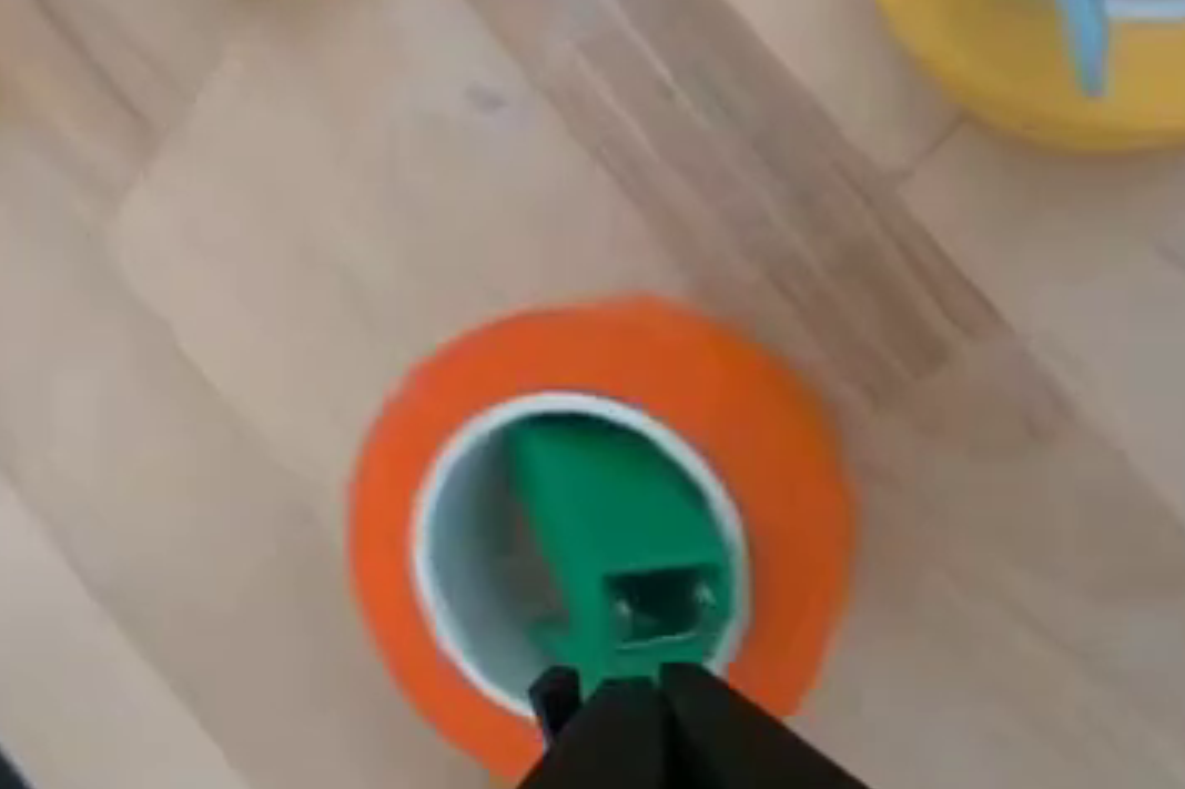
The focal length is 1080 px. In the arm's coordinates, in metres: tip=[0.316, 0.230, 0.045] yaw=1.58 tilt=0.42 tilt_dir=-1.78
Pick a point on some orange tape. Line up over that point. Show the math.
Orange tape: pixel (607, 534)
Where the gripper would land: (750, 586)
Gap right in the picture ≈ -0.007 m
Gap up in the picture ≈ 0.016 m
Picture right, in the arm's axes = (cos(yaw), sin(yaw)) = (cos(1.58), sin(1.58)) = (-0.009, 1.000)
Picture up, in the arm's axes = (-sin(yaw), cos(yaw)) = (-1.000, -0.009)
Move = gap right × picture right + gap up × picture up = -0.007 × (-0.009, 1.000) + 0.016 × (-1.000, -0.009) = (-0.016, -0.007) m
Target = tip + move = (0.316, 0.230) + (-0.016, -0.007) = (0.300, 0.223) m
Distance to move = √((-0.016)² + (-0.007)²) = 0.017 m
Lined up before the move (within 0.02 m)? 0.017 < 0.02, so yes
